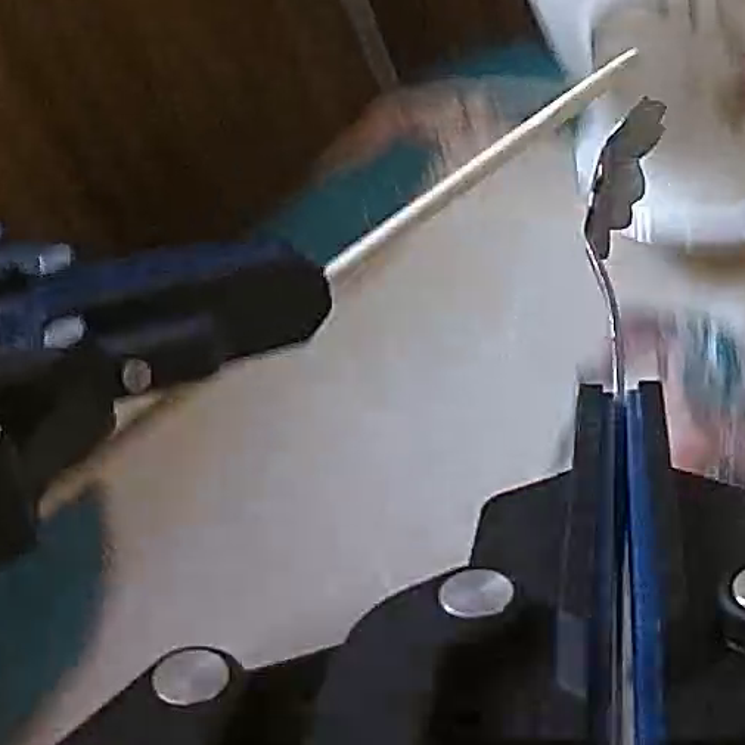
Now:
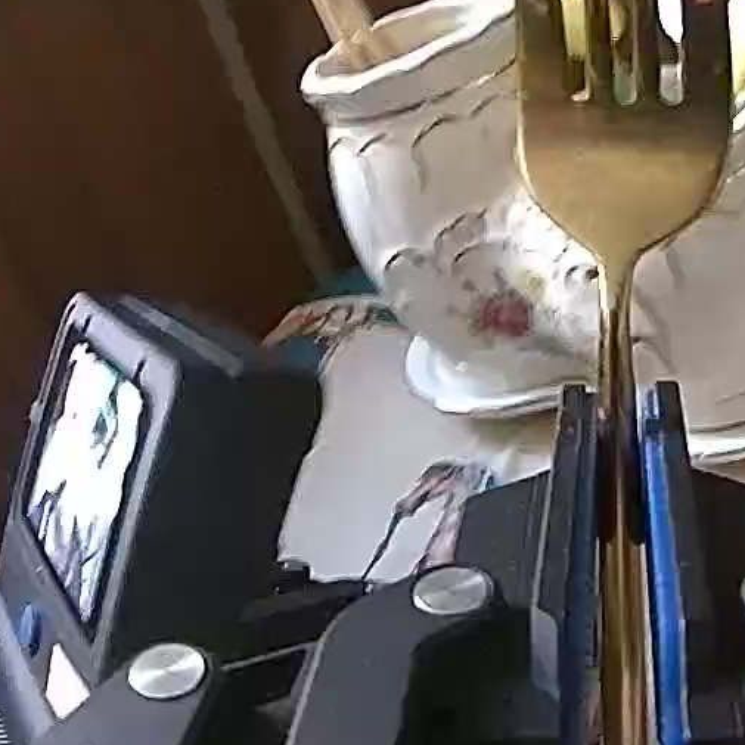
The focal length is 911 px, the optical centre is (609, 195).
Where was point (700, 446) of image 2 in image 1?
out of view
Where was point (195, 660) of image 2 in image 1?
on the gripper
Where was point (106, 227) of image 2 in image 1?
[134, 28]
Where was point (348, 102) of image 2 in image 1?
out of view
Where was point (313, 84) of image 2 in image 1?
out of view
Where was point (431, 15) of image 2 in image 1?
out of view
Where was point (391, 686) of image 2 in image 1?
on the gripper
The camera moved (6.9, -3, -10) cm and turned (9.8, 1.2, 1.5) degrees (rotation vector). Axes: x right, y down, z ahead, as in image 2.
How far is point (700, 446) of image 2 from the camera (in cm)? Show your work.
Match in image 1: out of view, so can't triangulate
Estimated depth ≈ 27.6 cm
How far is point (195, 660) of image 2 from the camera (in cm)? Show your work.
Match in image 1: it moves with the camera, so can't triangulate
Estimated depth ≈ 6.5 cm
